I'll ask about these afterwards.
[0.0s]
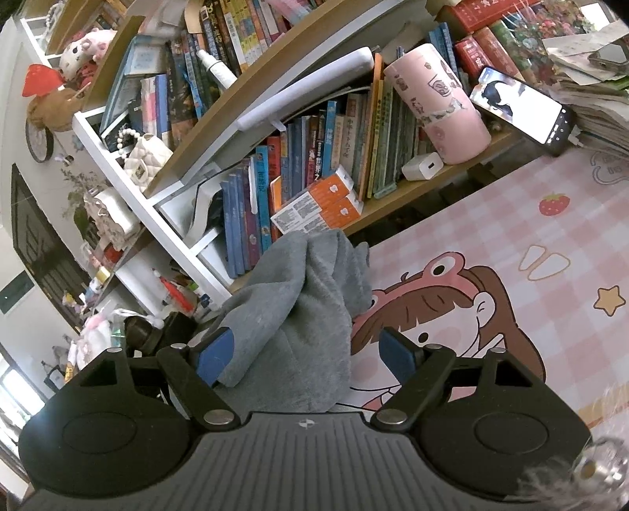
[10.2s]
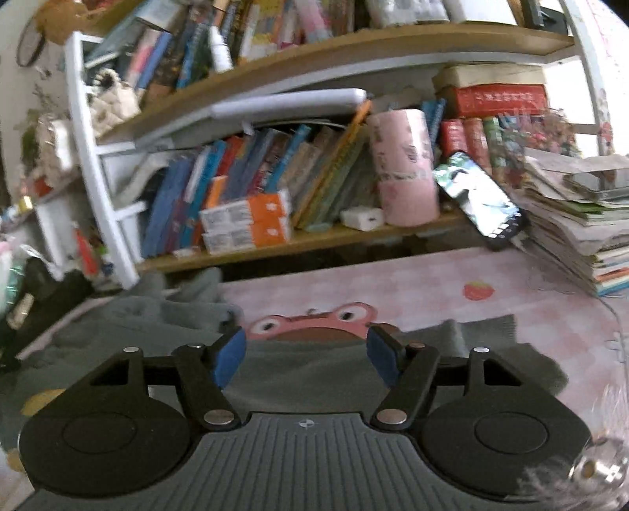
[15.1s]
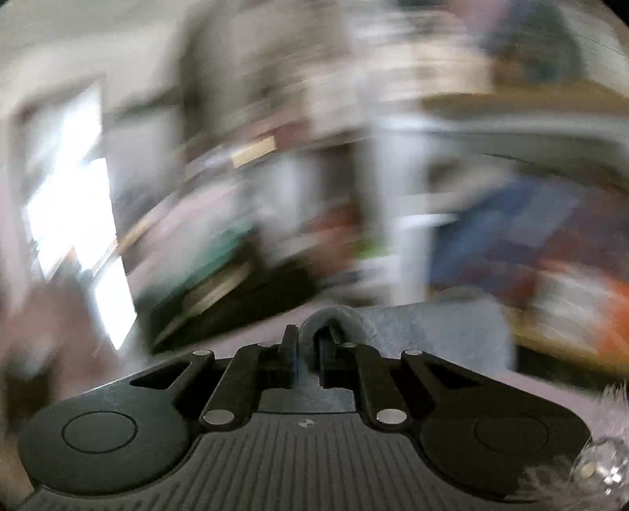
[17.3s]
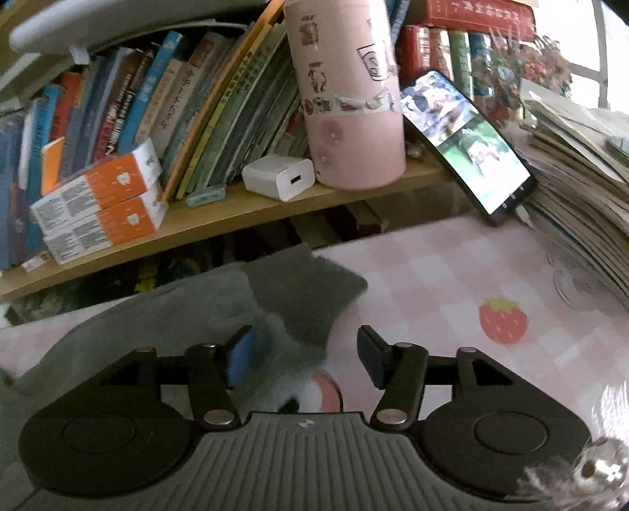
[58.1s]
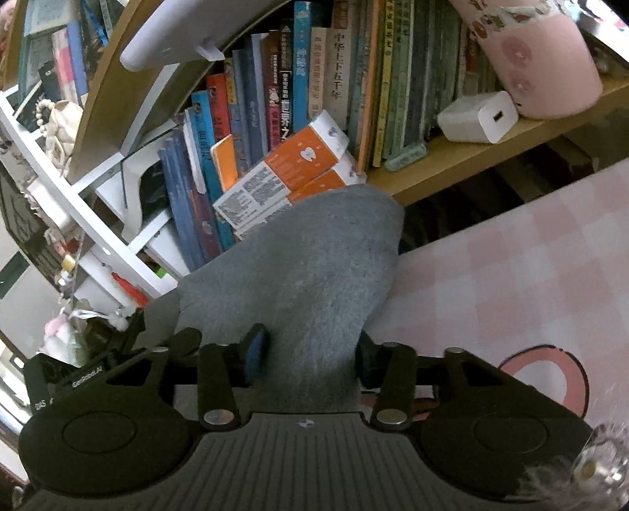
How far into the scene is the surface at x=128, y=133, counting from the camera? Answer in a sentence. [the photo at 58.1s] Its depth is about 39.1 cm.
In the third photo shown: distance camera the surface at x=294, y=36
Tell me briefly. About 58.4 cm from the camera.
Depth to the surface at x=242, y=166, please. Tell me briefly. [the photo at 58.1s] Depth: 31.9 cm.
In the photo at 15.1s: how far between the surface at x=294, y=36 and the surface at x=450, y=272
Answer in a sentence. That's roughly 66.0 cm.
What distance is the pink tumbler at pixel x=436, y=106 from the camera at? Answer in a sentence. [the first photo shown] I'd say 30.9 cm.
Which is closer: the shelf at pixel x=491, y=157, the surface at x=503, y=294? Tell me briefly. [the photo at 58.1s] the surface at x=503, y=294
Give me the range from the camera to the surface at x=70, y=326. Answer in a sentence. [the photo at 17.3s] Its depth is about 22.5 cm.
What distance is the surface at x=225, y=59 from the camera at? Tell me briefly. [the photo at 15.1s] 115.0 cm from the camera.
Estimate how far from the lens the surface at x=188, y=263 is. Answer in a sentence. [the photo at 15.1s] Its depth is about 52.2 cm.
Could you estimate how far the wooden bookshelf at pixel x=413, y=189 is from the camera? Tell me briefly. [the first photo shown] Around 39.6 cm.
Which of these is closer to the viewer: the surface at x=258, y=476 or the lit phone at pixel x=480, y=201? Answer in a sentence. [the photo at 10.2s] Pretty sure it's the surface at x=258, y=476.
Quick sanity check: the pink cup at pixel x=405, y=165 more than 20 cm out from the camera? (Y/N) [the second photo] Y
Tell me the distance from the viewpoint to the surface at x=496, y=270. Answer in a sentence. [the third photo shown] That's 34.7 cm.
